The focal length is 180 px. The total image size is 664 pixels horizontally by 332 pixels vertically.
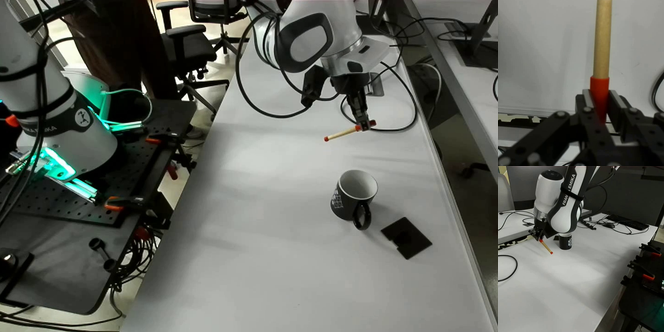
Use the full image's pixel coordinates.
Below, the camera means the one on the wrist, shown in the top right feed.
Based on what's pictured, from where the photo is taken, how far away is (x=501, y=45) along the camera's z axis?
0.28 metres

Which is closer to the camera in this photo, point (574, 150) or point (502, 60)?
point (502, 60)

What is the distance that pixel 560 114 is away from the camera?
120 mm

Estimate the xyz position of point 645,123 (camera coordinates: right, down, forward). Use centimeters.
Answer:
(3.8, 2.4, 11.1)

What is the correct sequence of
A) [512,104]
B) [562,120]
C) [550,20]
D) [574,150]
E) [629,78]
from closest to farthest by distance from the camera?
[562,120] < [550,20] < [629,78] < [512,104] < [574,150]

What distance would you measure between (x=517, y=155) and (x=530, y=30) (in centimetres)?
21.2

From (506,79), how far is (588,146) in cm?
29.3

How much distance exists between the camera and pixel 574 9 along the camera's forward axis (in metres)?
0.23

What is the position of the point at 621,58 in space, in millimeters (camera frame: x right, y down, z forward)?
(65, -40, 299)

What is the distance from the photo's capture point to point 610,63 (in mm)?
307

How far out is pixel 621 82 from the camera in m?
0.34

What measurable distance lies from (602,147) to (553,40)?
0.704 feet

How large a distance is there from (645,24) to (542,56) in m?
0.16

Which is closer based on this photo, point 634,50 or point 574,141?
point 574,141

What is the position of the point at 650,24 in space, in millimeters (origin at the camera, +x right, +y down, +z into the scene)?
(94, -80, 253)

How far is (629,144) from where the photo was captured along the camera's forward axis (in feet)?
0.33

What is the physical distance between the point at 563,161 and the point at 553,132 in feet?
1.93

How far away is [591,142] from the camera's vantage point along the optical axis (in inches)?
3.59

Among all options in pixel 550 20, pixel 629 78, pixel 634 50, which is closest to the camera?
pixel 550 20

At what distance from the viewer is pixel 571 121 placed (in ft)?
0.41

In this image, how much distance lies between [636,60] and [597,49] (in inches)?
6.36

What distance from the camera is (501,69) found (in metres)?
0.32
